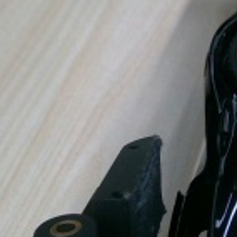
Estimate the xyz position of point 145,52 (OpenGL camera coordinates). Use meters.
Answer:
(0.013, 0.031, -0.174)

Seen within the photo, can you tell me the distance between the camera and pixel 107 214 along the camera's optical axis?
7.2 cm

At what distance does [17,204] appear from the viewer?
0.538 feet

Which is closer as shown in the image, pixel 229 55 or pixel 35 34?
pixel 229 55

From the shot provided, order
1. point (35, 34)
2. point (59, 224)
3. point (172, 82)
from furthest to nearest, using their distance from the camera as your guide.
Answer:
point (35, 34)
point (172, 82)
point (59, 224)

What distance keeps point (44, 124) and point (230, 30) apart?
0.11 m

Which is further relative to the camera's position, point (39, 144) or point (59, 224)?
point (39, 144)

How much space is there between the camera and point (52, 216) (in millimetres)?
157

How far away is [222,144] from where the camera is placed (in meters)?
0.08

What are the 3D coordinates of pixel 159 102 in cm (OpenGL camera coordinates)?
(1.8, 0.7, -16.2)

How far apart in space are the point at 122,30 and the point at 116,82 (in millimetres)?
28

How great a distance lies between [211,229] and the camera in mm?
74

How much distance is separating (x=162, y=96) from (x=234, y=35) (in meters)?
0.07

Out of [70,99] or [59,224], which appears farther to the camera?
[70,99]

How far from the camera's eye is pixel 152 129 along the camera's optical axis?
15.8 centimetres

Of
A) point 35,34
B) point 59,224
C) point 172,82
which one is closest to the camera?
point 59,224

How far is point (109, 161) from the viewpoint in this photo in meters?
0.16

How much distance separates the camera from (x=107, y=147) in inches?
6.34

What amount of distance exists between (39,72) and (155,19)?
61 millimetres

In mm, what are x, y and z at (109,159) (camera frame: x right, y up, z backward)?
(-3, -17, -159)

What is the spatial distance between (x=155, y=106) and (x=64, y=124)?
0.04m

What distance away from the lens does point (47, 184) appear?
16.3 centimetres
